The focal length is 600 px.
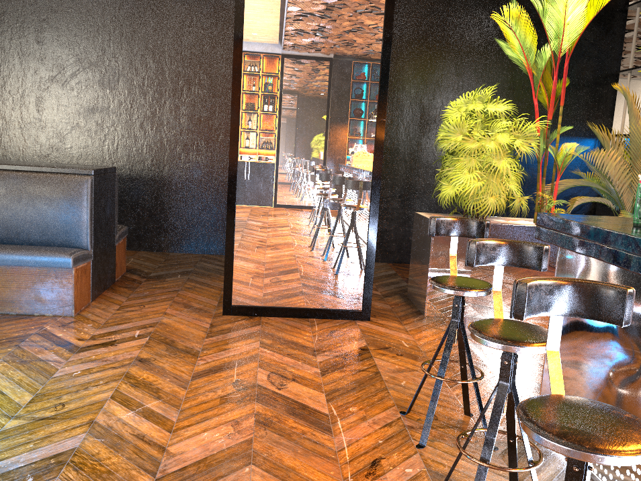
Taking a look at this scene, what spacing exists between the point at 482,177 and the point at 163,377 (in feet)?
10.3

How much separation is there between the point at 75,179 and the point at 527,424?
4.38m

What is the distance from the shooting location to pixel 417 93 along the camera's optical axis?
758cm

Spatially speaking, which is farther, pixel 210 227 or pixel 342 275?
pixel 210 227

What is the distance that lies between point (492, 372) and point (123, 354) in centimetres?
248

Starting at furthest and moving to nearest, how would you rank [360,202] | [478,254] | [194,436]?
[360,202]
[194,436]
[478,254]

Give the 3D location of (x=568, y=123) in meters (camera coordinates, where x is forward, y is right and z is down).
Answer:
(7.79, 3.25, -1.53)

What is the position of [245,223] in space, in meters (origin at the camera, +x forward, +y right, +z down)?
(4.92, -0.62, -0.14)

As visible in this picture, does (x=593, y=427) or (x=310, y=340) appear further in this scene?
(x=310, y=340)

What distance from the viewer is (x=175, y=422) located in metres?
3.05

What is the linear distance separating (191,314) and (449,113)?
9.72 ft

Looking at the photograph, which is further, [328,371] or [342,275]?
[342,275]

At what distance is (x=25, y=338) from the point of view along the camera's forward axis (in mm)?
4140

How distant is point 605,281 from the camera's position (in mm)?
2709

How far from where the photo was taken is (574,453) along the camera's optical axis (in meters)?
1.35

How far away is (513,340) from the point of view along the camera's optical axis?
6.83 feet

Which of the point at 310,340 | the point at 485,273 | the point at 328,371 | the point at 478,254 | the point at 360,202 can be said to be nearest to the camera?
the point at 478,254

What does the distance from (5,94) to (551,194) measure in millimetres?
6328

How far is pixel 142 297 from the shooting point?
17.7 feet

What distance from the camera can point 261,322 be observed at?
4.86m

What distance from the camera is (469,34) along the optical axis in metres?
7.51

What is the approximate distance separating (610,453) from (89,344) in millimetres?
3561

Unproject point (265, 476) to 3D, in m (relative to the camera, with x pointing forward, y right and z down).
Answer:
(2.59, -0.24, 1.03)
